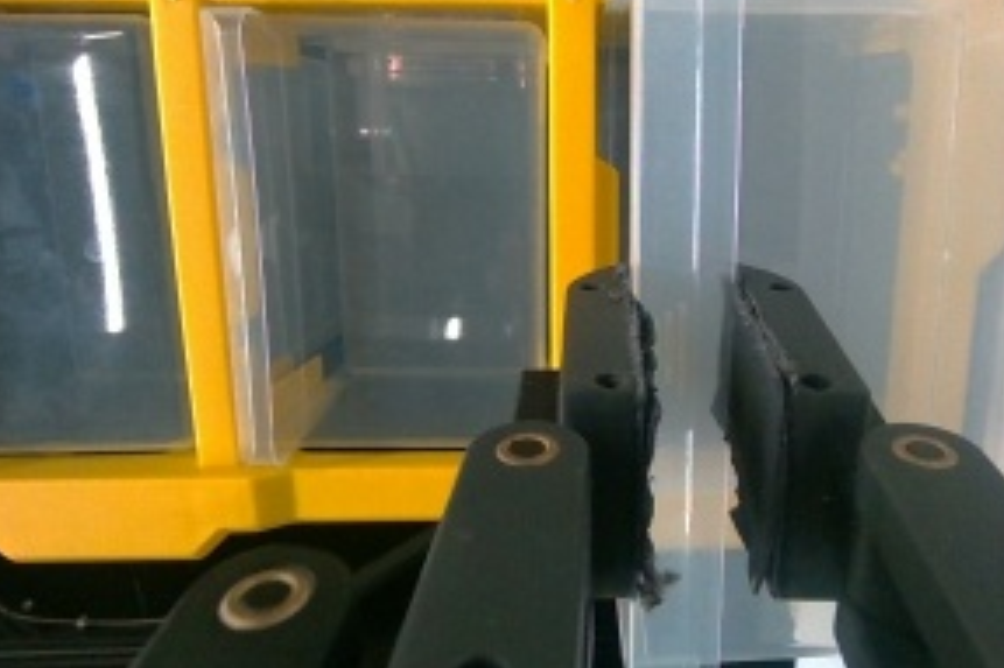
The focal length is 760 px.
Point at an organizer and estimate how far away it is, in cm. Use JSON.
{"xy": [26, 327], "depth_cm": 19.8}
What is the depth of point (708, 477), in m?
0.095
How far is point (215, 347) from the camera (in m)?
0.195
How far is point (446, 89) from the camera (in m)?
0.196
